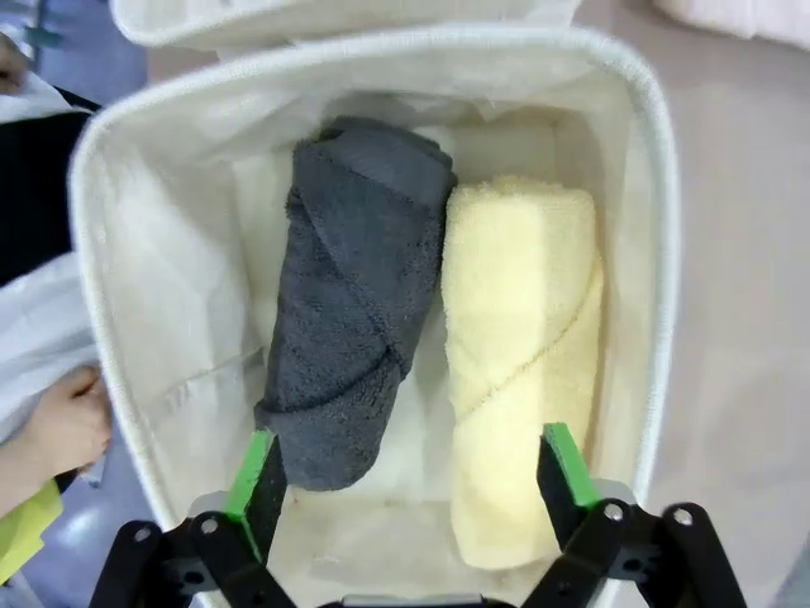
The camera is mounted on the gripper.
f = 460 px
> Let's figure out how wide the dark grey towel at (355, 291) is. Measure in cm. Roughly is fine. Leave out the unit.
8
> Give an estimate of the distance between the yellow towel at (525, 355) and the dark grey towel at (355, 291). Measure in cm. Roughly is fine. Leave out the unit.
9
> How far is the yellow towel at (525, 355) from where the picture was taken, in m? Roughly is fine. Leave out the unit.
0.21
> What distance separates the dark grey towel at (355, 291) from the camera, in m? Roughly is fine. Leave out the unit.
0.22
